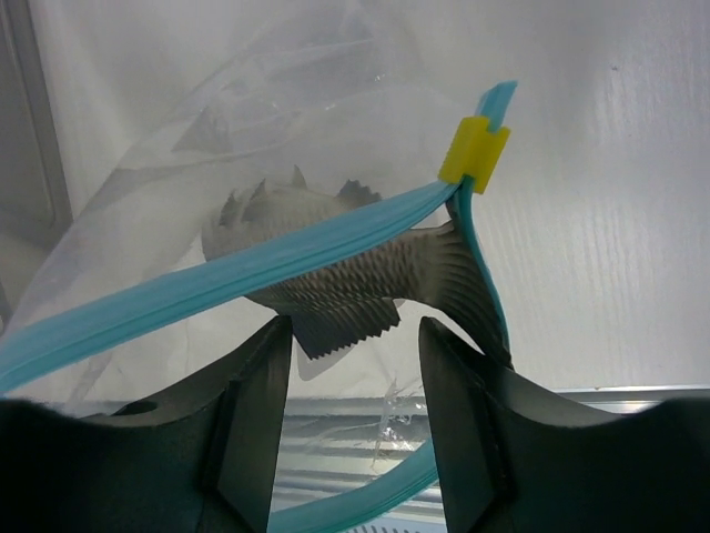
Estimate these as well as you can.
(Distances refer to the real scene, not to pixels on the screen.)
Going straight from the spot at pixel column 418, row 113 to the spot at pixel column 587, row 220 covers 101 mm.
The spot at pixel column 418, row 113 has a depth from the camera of 224 mm.
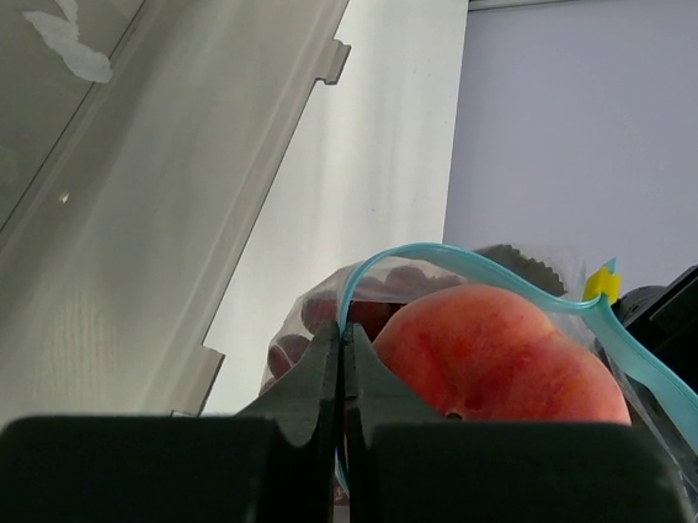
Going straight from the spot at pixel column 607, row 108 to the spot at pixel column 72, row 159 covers 854 mm.
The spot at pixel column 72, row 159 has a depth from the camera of 262 mm.
